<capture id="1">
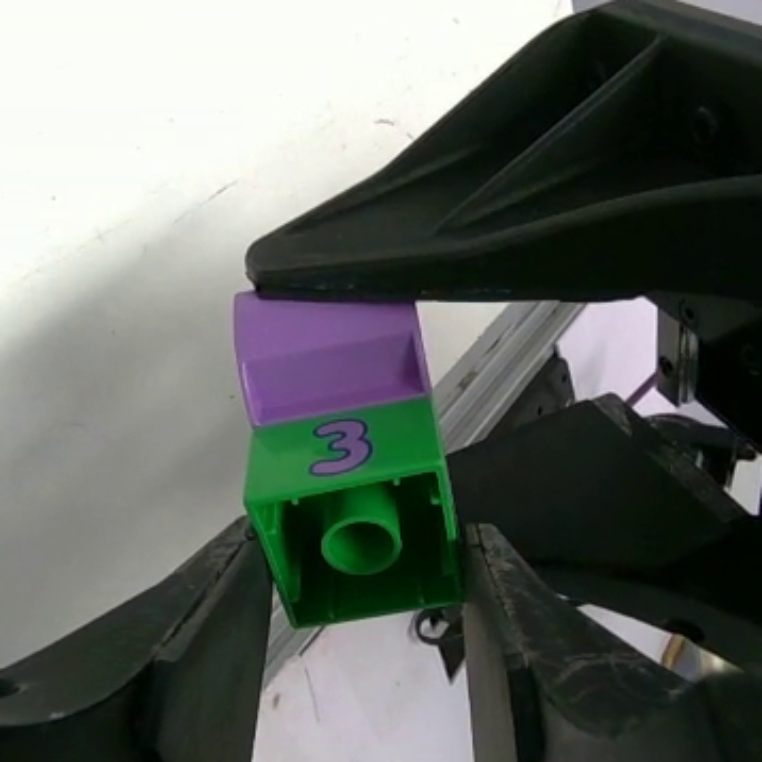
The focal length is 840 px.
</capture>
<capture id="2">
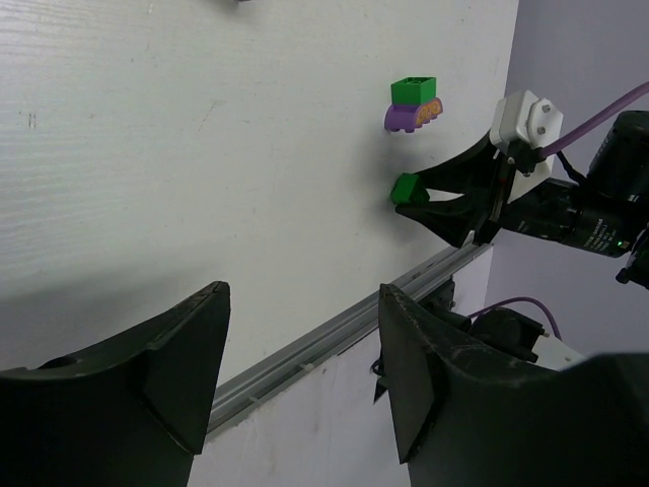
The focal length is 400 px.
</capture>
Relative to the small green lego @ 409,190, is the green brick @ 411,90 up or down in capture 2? up
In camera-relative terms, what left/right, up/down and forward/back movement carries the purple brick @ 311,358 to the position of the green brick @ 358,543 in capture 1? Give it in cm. right by 1, down by 3, forward by 0
